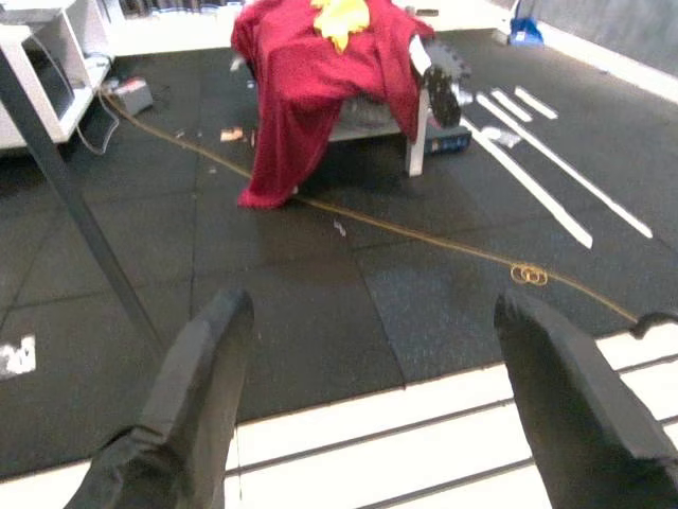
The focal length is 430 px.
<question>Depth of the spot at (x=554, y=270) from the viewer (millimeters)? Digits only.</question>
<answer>1141</answer>
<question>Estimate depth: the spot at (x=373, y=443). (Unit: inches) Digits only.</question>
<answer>32.4</answer>
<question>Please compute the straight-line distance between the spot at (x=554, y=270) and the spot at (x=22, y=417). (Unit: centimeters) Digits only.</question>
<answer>124.9</answer>
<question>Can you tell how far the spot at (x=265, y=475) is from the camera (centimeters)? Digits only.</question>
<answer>78.5</answer>
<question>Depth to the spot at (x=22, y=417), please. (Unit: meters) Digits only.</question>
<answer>0.846</answer>
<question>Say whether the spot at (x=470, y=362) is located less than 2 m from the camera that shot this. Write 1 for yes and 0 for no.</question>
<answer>1</answer>
